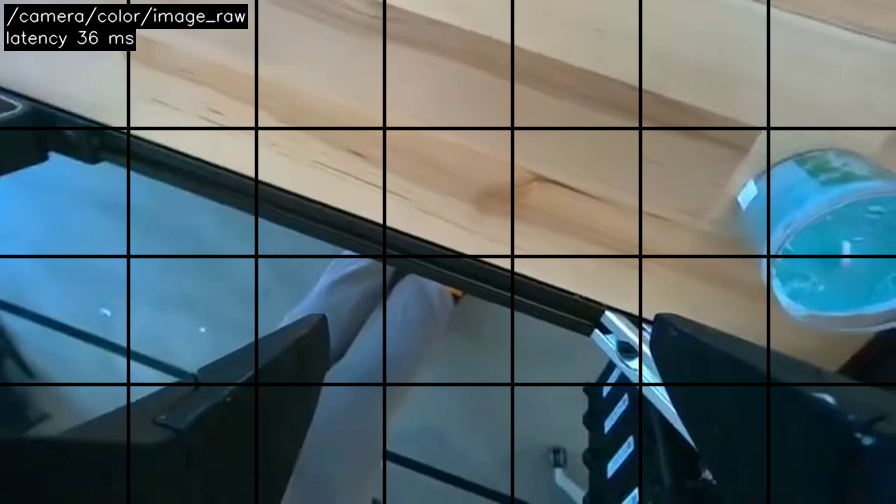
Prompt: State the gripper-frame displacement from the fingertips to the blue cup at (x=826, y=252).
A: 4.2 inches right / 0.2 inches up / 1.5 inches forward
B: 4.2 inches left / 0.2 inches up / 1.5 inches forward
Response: A: 4.2 inches right / 0.2 inches up / 1.5 inches forward

